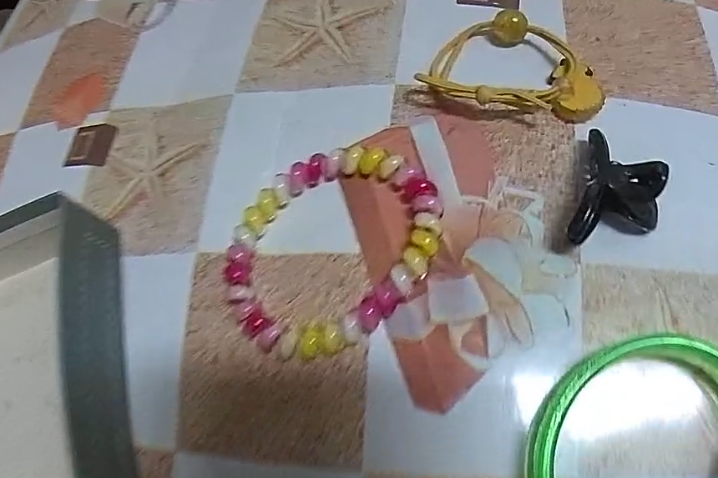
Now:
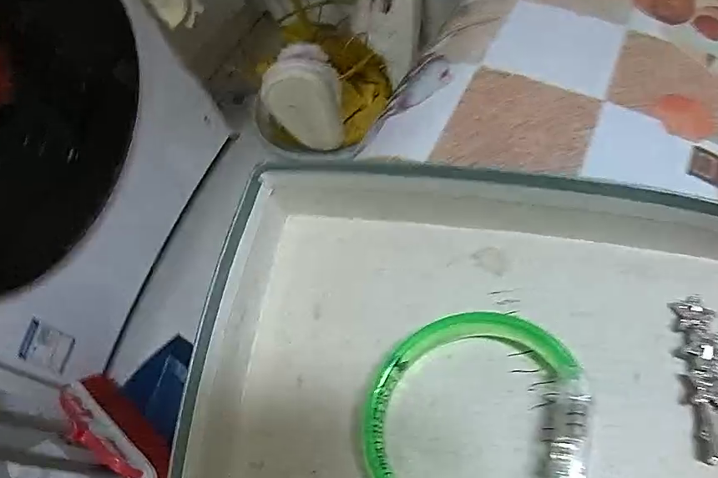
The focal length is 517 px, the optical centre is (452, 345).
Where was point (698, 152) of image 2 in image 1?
[79, 134]
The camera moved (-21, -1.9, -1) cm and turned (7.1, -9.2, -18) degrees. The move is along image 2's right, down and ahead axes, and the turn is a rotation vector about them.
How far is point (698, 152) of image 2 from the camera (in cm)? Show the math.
Match in image 1: (79, 134)
Lens distortion: too large to triangulate
Depth by eye ≈ 20.7 cm
